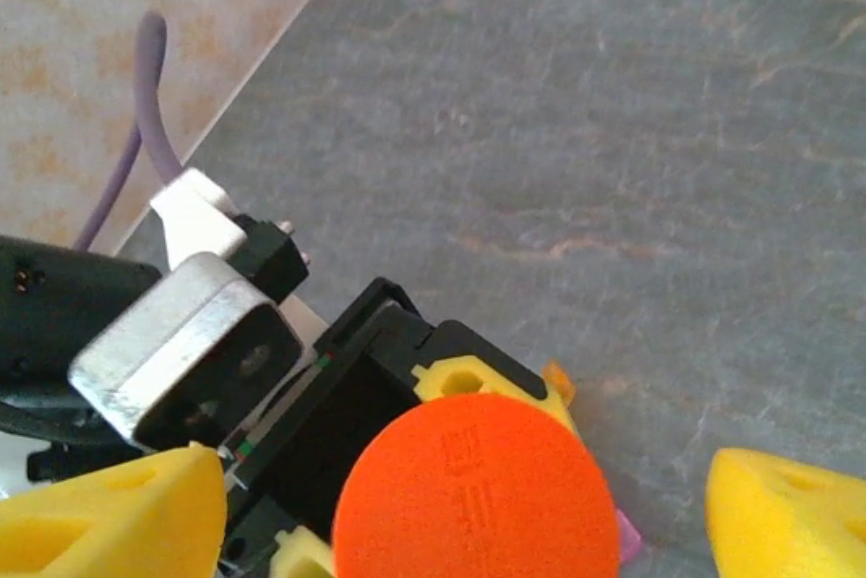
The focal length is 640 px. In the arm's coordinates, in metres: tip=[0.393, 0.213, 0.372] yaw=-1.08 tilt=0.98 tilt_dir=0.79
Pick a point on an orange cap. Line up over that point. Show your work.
Orange cap: pixel (477, 518)
Where the gripper would land: (507, 488)
Offset right in the image ≈ -0.006 m
Offset up in the image ≈ -0.005 m
Image right, in the arm's axes = (cos(yaw), sin(yaw)) = (cos(-1.08), sin(-1.08)) = (0.471, -0.882)
Image up, in the arm's axes = (-sin(yaw), cos(yaw)) = (0.882, 0.471)
Move = offset right × image right + offset up × image up = -0.006 × (0.471, -0.882) + (-0.005) × (0.882, 0.471) = (-0.007, 0.003) m
Goal = tip + move = (0.393, 0.213) + (-0.007, 0.003) = (0.386, 0.216) m
Distance to move = √((-0.007)² + 0.003²) = 0.008 m
Lined up already (within 0.02 m)? 0.008 < 0.02, so yes
